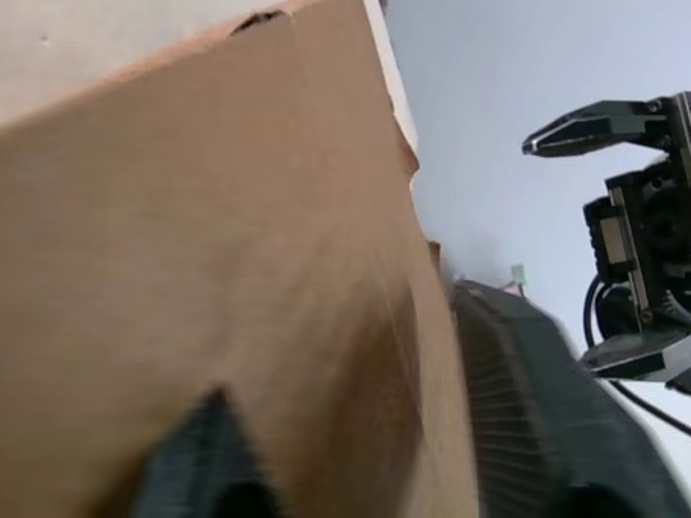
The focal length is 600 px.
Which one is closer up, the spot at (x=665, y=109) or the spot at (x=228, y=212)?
The spot at (x=228, y=212) is closer to the camera.
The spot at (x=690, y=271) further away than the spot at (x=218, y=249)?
yes
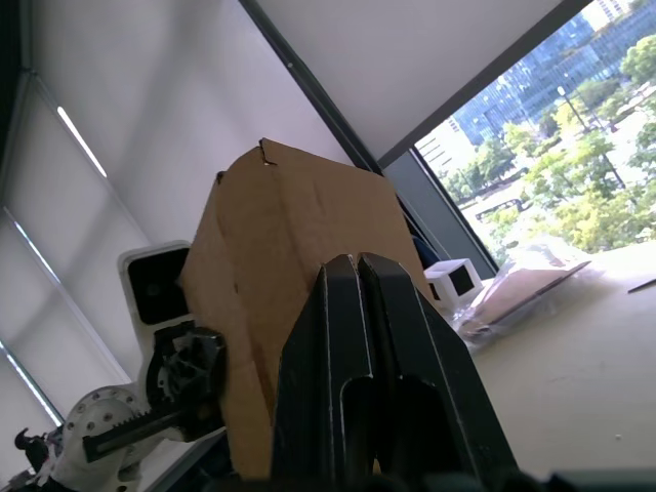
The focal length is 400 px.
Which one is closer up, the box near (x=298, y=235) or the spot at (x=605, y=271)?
The box near (x=298, y=235) is closer to the camera.
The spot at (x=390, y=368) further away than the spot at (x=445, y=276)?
no
